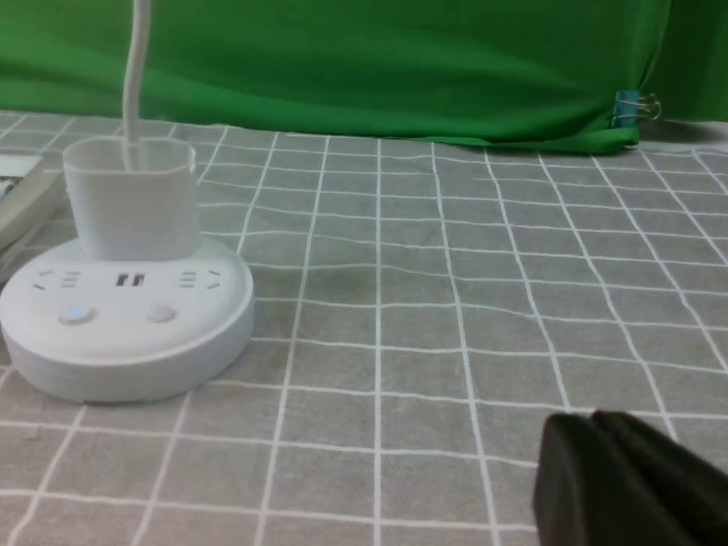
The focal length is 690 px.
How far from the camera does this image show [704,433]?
0.342 meters

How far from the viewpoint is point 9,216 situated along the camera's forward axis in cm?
42.4

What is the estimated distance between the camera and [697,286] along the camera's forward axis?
45.6 centimetres

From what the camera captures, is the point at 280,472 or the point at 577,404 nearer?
the point at 280,472

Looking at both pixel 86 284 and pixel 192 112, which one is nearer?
pixel 86 284

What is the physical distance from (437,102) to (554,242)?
0.675 ft

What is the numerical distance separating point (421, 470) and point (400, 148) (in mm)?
377

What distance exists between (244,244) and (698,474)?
399mm

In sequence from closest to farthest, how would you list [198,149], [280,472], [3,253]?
[280,472] < [3,253] < [198,149]

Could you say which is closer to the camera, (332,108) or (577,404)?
(577,404)

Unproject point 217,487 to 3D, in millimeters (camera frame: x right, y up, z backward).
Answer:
(-63, -93, -294)

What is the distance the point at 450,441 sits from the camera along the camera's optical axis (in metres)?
0.325

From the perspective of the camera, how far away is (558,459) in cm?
9.9

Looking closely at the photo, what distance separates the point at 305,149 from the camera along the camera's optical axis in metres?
0.612

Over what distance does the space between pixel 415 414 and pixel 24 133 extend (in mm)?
469

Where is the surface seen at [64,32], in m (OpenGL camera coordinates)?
(-0.278, 0.223, -0.637)

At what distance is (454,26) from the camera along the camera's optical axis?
1.987 ft

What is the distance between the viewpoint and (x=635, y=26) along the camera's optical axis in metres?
0.583

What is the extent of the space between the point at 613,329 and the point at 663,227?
0.499 feet

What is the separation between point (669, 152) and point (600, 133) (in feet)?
0.250

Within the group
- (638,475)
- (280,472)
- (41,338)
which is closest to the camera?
(638,475)

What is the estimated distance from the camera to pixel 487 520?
28.9 cm

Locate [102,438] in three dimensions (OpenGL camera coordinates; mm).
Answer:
(-121, -77, -313)
